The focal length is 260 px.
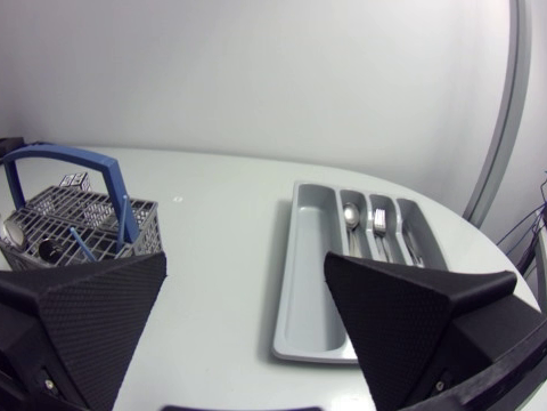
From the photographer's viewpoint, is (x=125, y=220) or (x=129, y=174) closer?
(x=125, y=220)

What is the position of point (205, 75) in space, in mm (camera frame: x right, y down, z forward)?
(-184, -362, 643)

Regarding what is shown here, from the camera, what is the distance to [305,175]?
69.0 cm

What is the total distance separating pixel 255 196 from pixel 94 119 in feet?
2.168

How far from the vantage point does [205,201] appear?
0.536 m

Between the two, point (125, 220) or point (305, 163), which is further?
point (305, 163)

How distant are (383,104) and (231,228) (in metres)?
0.552

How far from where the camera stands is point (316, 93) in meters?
0.661

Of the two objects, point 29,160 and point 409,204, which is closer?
point 409,204

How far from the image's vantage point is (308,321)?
318 millimetres

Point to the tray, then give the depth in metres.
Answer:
(310, 274), 0.392 metres

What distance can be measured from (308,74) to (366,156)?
0.303 metres

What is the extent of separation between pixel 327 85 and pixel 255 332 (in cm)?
62.3

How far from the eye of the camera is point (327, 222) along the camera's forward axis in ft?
1.682

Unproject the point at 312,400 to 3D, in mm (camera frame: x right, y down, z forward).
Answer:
(49, 214, 224)

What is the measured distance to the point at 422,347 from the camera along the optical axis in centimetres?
4.7

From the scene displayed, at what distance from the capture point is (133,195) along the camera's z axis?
0.521 m

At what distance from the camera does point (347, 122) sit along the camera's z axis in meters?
0.701
